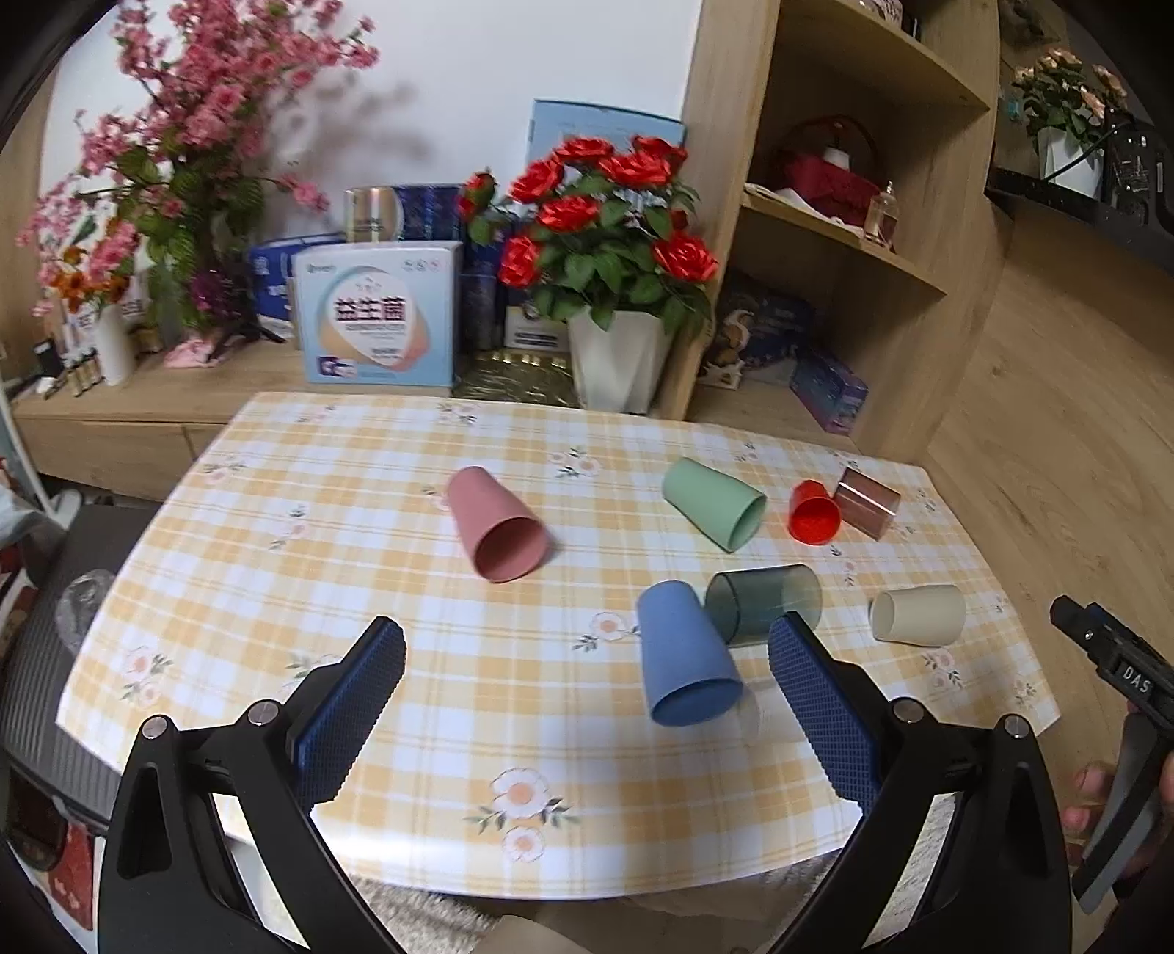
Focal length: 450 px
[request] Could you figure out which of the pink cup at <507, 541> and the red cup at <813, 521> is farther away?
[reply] the red cup
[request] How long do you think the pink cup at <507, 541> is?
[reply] around 11.6cm
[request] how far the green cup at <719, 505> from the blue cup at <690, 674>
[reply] around 21.1cm
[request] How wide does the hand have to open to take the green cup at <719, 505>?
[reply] around 6.5cm
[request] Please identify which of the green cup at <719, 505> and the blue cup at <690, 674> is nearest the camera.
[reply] the blue cup
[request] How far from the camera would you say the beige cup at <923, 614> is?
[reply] around 35.9cm
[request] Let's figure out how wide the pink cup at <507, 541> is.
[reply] around 6.2cm
